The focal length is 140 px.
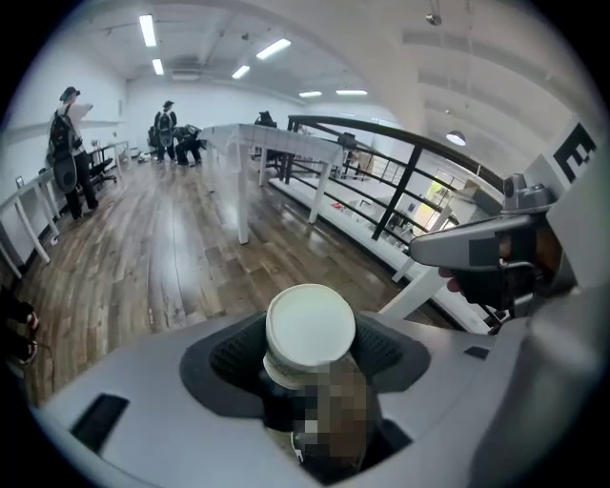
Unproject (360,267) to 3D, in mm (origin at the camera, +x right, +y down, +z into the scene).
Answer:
(409, 197, 1072)

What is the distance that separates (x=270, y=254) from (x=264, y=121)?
2301 mm

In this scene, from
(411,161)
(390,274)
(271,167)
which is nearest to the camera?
(411,161)

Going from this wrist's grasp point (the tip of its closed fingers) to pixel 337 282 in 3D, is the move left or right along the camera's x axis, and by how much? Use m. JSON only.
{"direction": "right", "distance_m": 0.187}

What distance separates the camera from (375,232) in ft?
4.067

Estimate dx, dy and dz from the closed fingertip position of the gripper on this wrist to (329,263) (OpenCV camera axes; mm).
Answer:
(148, 104, 925)

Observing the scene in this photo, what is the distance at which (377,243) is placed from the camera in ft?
4.054

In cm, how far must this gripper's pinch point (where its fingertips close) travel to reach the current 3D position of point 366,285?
95.3

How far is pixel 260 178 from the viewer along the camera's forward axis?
1897 millimetres

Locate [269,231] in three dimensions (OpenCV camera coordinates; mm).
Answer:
(-322, -91, 1178)

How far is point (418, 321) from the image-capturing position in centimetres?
76.1

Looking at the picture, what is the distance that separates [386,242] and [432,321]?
2.572 feet

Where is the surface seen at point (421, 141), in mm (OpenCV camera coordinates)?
(779, -690, 711)

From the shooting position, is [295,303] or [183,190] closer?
[295,303]

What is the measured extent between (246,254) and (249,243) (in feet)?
0.362

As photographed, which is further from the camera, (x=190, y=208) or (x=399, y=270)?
(x=190, y=208)

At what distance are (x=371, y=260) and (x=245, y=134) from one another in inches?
48.25

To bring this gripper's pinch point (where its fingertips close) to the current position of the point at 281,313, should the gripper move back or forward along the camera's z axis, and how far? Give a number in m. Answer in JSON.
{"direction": "back", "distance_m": 0.032}

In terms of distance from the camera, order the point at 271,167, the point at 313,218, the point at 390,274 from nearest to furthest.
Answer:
the point at 390,274, the point at 313,218, the point at 271,167

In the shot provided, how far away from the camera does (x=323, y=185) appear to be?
1.204 meters

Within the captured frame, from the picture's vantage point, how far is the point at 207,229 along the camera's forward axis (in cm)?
101.4

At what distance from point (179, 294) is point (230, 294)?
0.930ft

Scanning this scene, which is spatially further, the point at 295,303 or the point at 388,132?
the point at 388,132

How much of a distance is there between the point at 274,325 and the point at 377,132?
136.2 cm

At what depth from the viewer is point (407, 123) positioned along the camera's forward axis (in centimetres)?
326.2

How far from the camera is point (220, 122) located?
3.582 metres

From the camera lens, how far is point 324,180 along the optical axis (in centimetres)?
117.5
